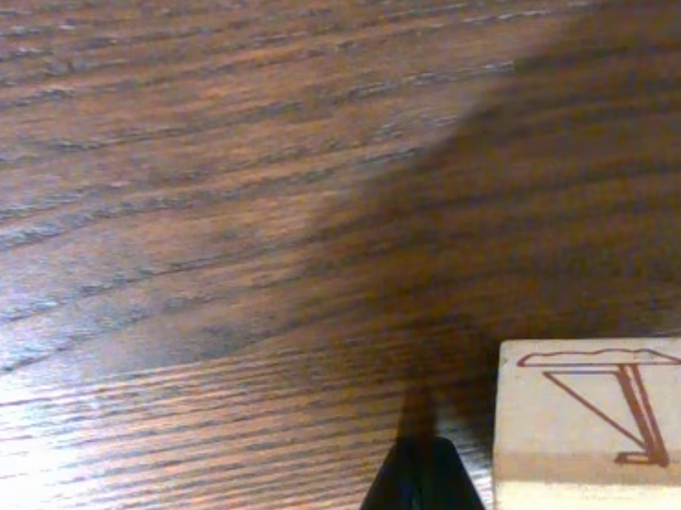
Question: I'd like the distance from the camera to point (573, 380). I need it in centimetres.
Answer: 7.5

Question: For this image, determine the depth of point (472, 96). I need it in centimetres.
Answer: 7.7

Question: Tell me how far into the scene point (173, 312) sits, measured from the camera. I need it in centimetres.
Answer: 8.4

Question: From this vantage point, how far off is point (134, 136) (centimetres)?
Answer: 7.6

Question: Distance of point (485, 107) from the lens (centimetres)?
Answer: 7.7

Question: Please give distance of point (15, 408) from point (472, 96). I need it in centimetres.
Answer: 7.4

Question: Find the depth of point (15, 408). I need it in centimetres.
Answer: 8.7

